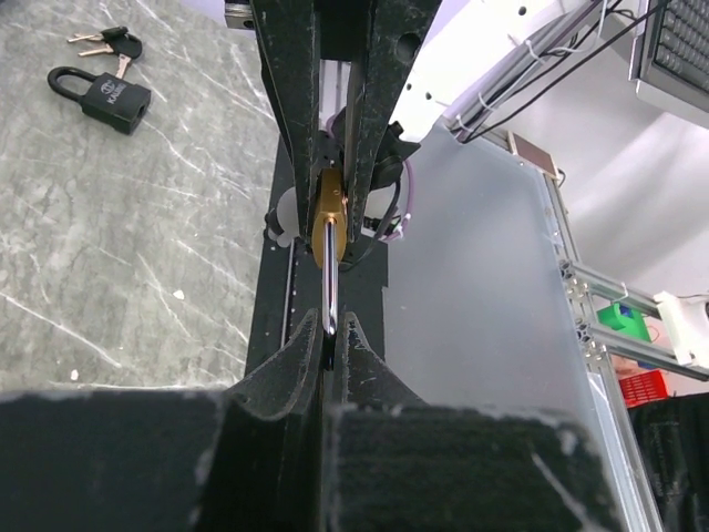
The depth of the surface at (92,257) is 38cm.
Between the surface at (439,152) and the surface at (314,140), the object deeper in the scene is the surface at (439,152).
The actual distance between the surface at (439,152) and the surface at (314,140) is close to 64cm.
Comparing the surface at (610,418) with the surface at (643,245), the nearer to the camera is the surface at (610,418).
